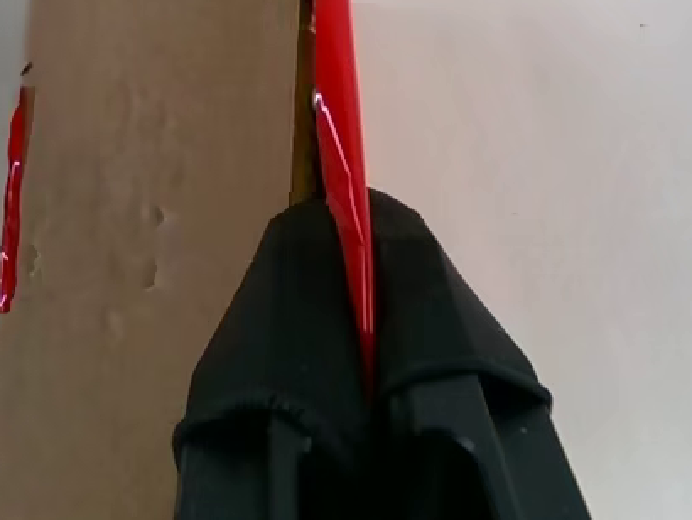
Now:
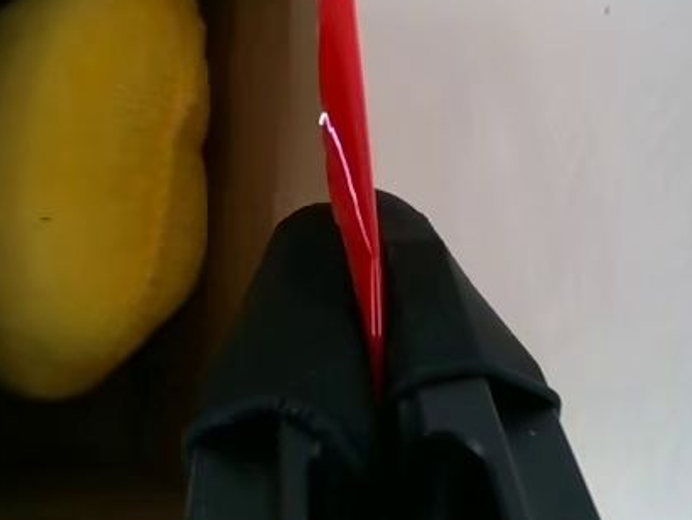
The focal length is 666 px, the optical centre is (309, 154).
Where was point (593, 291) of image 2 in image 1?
[643, 265]
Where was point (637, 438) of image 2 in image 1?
[691, 399]
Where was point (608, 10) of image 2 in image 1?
[644, 13]
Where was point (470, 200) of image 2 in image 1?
[526, 186]
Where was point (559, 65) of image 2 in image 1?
[602, 62]
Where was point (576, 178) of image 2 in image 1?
[622, 163]
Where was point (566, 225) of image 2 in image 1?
[615, 206]
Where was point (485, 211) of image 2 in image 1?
[541, 196]
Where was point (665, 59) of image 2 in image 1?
out of view
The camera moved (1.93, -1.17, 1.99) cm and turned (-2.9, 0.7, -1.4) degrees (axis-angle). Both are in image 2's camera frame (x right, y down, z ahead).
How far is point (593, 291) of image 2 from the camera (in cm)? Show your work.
Same point in image 1: (643, 265)
Lens distortion: small
Corrected for the turn = (643, 265) rotated by (2.9, -0.7, 1.4) degrees = (628, 238)
Parallax in y = 238 - 291 = -53 px
Pixels from centre = 238 - 154 = 84 px
Depth = (focal length × move down - pixels from centre × move ahead) / parallax = (666 × (-1.17) - 84 × 1.99) / (-53) = (-779.22 - 167.16) / (-53) = -946.38 / (-53) = 17.9 cm
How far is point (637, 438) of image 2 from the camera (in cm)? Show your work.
Same point in image 1: (691, 399)
Lens distortion: too large to triangulate
Depth ≈ 17.6 cm
